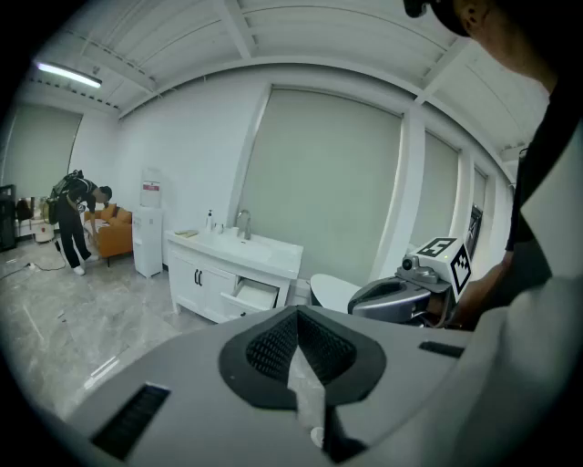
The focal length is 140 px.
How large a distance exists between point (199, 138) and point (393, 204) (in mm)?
2205

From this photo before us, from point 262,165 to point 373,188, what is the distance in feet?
3.781

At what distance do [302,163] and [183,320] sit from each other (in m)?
1.877

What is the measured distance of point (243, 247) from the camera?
1135 millimetres

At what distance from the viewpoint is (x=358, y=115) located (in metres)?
1.140

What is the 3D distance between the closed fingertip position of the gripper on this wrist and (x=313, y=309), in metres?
0.013

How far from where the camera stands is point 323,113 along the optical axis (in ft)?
3.867

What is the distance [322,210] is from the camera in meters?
1.325

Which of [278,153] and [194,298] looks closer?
[194,298]

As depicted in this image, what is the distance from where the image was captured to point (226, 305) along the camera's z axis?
2.222ft

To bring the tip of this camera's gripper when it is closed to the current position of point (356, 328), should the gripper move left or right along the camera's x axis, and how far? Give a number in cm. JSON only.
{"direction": "right", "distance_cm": 2.9}

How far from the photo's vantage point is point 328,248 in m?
1.371

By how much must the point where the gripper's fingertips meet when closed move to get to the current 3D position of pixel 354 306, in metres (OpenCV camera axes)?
(0.069, 0.036, 0.044)

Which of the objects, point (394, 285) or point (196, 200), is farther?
point (196, 200)

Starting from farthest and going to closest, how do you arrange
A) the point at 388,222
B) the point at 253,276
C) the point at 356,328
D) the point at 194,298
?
the point at 388,222 > the point at 194,298 > the point at 253,276 > the point at 356,328

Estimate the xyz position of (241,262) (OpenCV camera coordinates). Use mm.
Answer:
(-299, 154, 753)

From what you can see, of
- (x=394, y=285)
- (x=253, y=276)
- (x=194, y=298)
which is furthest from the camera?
(x=194, y=298)

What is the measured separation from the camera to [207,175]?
1.218 metres

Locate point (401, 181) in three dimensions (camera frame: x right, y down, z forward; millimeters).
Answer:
(1069, -543, 1116)

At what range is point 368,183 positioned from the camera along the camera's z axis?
124.4cm

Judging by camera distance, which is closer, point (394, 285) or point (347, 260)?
point (394, 285)

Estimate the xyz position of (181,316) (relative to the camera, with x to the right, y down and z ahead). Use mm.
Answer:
(-1039, 756, 951)

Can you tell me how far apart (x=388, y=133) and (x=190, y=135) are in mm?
2249

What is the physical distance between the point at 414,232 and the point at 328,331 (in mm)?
1736

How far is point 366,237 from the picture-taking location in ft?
4.337

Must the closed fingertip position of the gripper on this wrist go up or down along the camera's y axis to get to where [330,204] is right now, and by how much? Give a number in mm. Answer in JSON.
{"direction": "up", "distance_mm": 355}

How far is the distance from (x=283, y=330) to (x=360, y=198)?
56.39 inches
